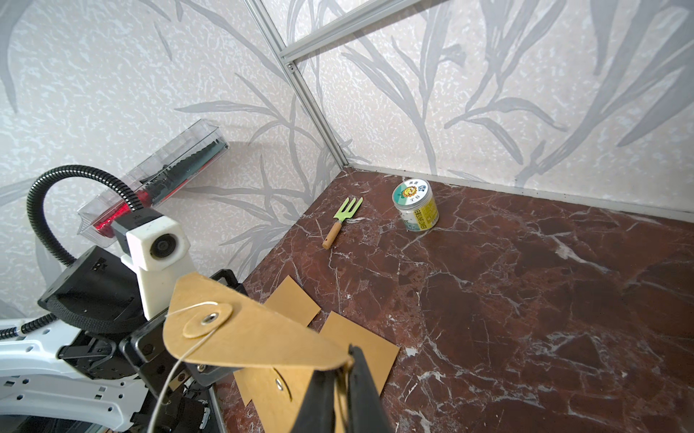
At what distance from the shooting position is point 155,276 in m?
0.20

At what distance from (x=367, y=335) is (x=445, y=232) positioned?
0.26 m

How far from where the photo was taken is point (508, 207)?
49.9 centimetres

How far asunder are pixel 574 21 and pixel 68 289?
638mm

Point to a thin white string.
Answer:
(163,390)

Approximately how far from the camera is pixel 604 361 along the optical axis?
1.000 feet

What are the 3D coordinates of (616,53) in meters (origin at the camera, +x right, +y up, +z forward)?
(0.362, 0.199, 0.318)

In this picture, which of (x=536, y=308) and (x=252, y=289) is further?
(x=252, y=289)

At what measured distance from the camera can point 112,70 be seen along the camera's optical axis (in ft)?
1.80

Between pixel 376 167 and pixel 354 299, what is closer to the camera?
pixel 354 299

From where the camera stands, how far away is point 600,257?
0.37 m

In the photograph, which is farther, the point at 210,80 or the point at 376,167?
the point at 376,167

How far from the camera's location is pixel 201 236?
2.444 ft

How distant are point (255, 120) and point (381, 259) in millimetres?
551

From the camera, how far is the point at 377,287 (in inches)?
20.90

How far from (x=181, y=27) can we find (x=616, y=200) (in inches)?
38.81

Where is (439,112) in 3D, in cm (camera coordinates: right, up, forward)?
(22.7, 22.2, 55.0)

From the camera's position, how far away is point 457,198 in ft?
1.89
